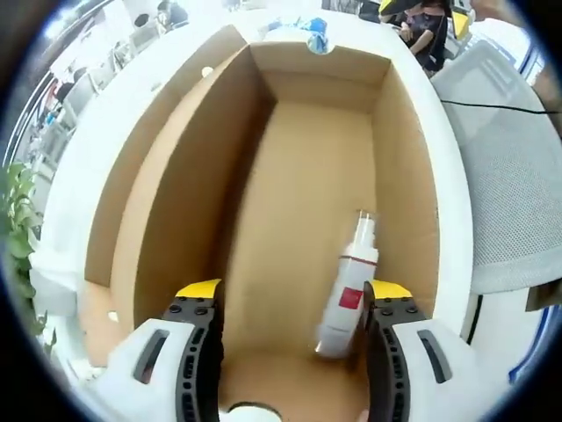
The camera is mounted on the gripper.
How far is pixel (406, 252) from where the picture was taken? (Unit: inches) 4.1 inches.
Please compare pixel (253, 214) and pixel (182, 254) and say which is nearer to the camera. Pixel (182, 254).
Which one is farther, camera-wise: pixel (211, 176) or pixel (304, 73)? Pixel (304, 73).
